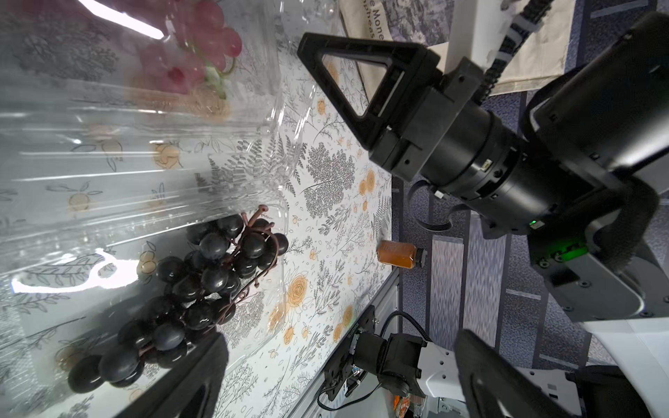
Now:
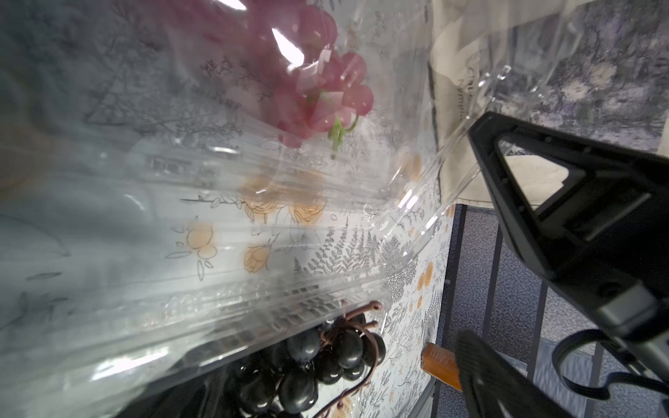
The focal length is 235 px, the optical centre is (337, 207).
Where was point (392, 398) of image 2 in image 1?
[351, 282]
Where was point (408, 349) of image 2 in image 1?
[360, 245]
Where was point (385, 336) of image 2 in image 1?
[331, 231]
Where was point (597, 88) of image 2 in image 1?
out of view
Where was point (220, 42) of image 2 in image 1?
out of view
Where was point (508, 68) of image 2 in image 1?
out of view
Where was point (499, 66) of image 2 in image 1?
out of view
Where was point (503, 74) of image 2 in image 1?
out of view
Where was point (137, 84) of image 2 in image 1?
out of view
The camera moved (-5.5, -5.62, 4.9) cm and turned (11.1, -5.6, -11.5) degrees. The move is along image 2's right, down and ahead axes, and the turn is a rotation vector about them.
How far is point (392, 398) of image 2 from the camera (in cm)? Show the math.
Same point in image 1: (351, 282)
Lens distortion: small, but non-square pixels can throw off triangulation
Estimated depth: about 38.3 cm
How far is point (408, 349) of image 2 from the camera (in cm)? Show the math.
Same point in image 1: (360, 245)
Lens distortion: small, but non-square pixels can throw off triangulation
Estimated depth: about 41.6 cm
